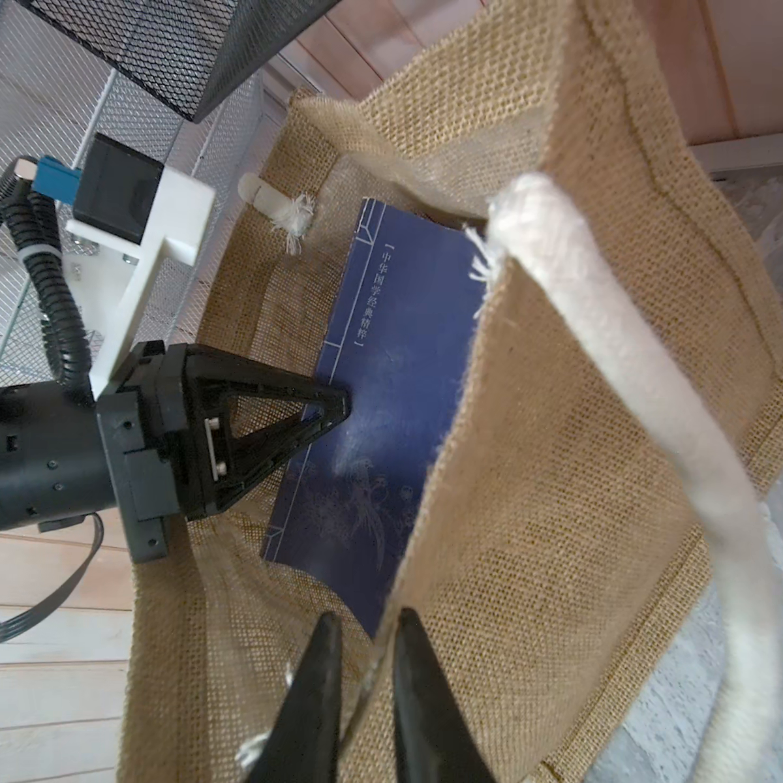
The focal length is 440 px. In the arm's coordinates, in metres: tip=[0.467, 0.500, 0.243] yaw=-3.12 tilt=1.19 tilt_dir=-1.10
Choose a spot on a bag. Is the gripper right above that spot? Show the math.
Bag: pixel (554, 575)
Spot straight below the gripper: (696, 653)
Gap right in the image ~ -0.003 m
Gap up in the image ~ 0.021 m
Image right, in the arm's axes = (cos(yaw), sin(yaw)) = (cos(-3.12), sin(-3.12)) = (-1.000, -0.022)
Image up, in the arm's axes = (-sin(yaw), cos(yaw)) = (0.022, -1.000)
Move = gap right * image right + gap up * image up = -0.003 * (-1.000, -0.022) + 0.021 * (0.022, -1.000) = (0.003, -0.021) m
Goal = tip + move = (0.467, 0.500) + (0.003, -0.021) = (0.470, 0.479) m
Distance to move = sqrt(0.003**2 + (-0.021)**2) = 0.021 m
Lined up (within 0.02 m)? 0.021 >= 0.02, so no
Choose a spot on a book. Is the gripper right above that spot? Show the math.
Book: pixel (393, 354)
Spot straight below the gripper: (696, 653)
Gap right in the image ~ -0.036 m
Gap up in the image ~ 0.107 m
Image right, in the arm's axes = (cos(yaw), sin(yaw)) = (cos(-3.12), sin(-3.12)) = (-1.000, -0.022)
Image up, in the arm's axes = (-sin(yaw), cos(yaw)) = (0.022, -1.000)
Move = gap right * image right + gap up * image up = -0.036 * (-1.000, -0.022) + 0.107 * (0.022, -1.000) = (0.038, -0.106) m
Goal = tip + move = (0.467, 0.500) + (0.038, -0.106) = (0.505, 0.394) m
Distance to move = sqrt(0.038**2 + (-0.106)**2) = 0.113 m
Lined up (within 0.02 m)? 0.113 >= 0.02, so no
